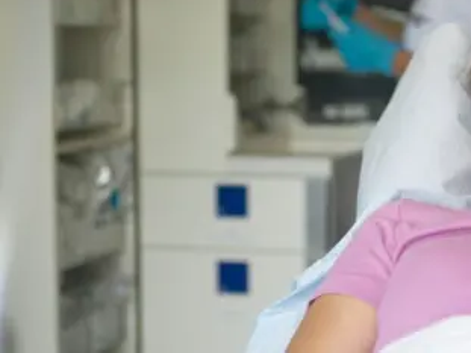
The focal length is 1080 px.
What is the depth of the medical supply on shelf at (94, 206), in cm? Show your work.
Edges: (93, 150), (94, 259)
Physical size: about 24.2 cm
Size in the image = sqrt((94 - 93)^2 + (259 - 150)^2) = 109 px
Distance = focal length * physical size / size in the image = 1080 * 24.2 / 109 = 239.8 cm
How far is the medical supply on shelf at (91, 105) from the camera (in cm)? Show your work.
Edges: (55, 105), (122, 105)
Physical size: about 14.7 cm
Size in the image = 122 - 55 = 67 px
Distance = focal length * physical size / size in the image = 1080 * 14.7 / 67 = 237.0 cm
